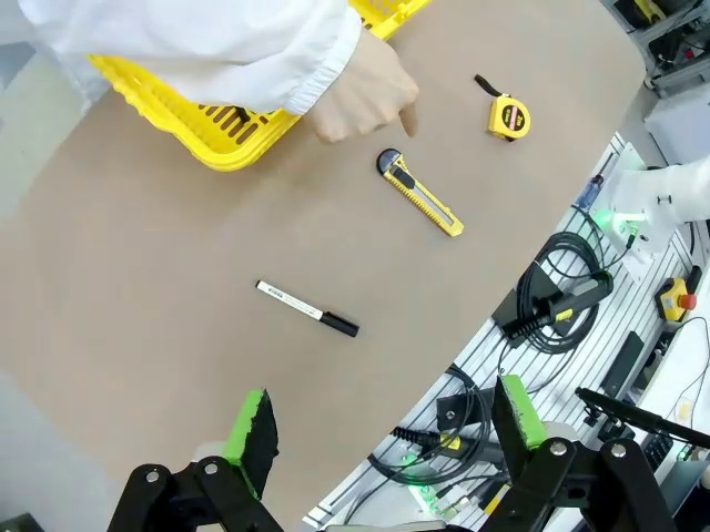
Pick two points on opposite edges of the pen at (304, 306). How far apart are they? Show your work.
Actual size ≈ 14.2 cm
Edges: (256, 284), (357, 332)
Apparent size = sqrt((357 - 256)^2 + (332 - 284)^2) = 112 px
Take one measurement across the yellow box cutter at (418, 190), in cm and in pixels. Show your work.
Actual size ≈ 15.8 cm
Edges: (381, 153), (461, 233)
Apparent size = sqrt((461 - 381)^2 + (233 - 153)^2) = 113 px
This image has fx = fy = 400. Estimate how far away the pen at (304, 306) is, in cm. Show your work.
Distance = focal length * actual size / apparent size = 400 * 14.2 / 112 = 50.7 cm
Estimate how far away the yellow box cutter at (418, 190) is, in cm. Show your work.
Distance = focal length * actual size / apparent size = 400 * 15.8 / 113 = 55.9 cm
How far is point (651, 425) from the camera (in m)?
0.512
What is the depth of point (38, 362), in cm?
43.8
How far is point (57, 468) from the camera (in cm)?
101.6
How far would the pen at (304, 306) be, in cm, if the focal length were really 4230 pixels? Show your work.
Distance = focal length * actual size / apparent size = 4230 * 14.2 / 112 = 536.3 cm
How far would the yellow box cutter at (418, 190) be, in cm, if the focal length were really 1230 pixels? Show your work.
Distance = focal length * actual size / apparent size = 1230 * 15.8 / 113 = 172.0 cm
